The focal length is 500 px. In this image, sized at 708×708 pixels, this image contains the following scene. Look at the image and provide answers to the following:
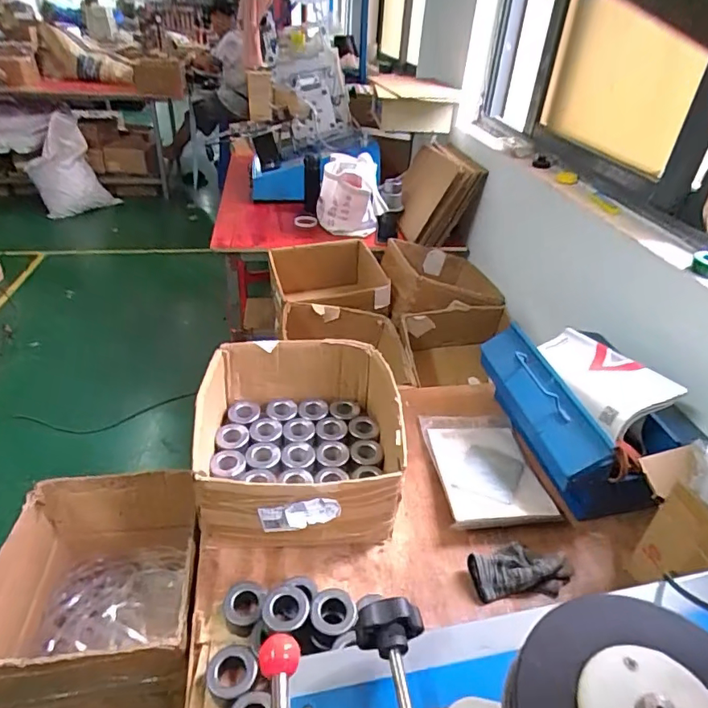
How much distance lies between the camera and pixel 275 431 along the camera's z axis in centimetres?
94.7

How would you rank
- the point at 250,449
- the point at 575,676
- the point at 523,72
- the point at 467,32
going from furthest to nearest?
1. the point at 523,72
2. the point at 467,32
3. the point at 250,449
4. the point at 575,676

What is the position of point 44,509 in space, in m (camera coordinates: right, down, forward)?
(-0.546, 0.275, 0.875)

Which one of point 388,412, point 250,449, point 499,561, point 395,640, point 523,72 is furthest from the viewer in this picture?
point 523,72

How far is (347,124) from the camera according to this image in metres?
1.955

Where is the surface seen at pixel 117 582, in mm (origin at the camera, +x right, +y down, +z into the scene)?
(-450, 435, 945)

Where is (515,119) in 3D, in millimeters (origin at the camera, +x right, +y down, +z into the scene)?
(603, -876, 1851)

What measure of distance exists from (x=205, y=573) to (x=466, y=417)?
59.0 centimetres

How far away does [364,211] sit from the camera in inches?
66.90

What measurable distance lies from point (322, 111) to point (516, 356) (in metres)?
1.318

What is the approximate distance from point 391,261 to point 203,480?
1.104 meters

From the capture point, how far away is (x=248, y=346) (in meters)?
0.923

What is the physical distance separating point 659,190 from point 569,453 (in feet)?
1.990

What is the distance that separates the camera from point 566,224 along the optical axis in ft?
4.749

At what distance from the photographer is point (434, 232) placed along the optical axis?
1.690 metres

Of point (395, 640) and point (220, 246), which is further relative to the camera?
point (220, 246)

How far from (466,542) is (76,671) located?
0.594m

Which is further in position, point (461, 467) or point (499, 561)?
point (461, 467)

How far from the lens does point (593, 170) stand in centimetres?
160.8

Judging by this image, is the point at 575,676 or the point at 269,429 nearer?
the point at 575,676

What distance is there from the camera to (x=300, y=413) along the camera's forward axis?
38.79 inches

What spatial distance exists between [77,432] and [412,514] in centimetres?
150.9

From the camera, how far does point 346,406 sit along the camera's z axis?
1.008 metres
